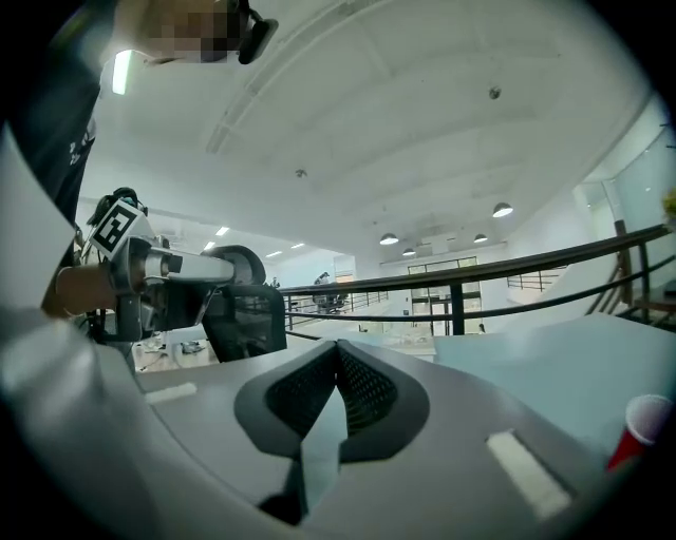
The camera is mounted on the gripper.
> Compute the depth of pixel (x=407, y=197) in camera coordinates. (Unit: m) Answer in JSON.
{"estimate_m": 4.36}
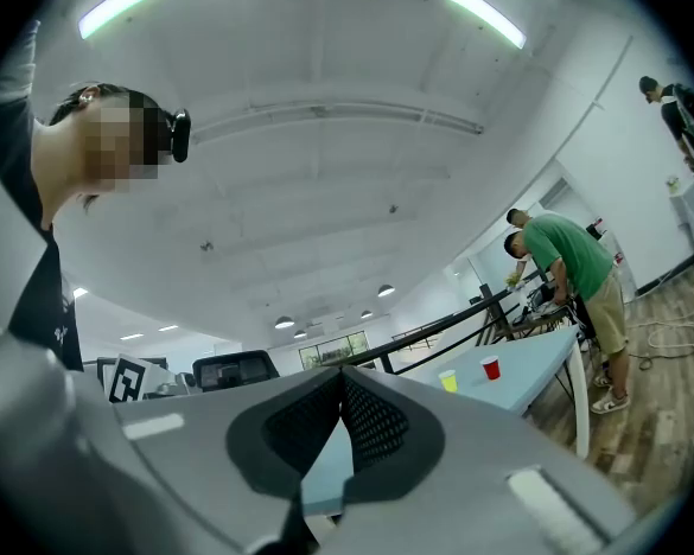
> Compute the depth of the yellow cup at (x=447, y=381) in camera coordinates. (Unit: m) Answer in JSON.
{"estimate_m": 0.64}
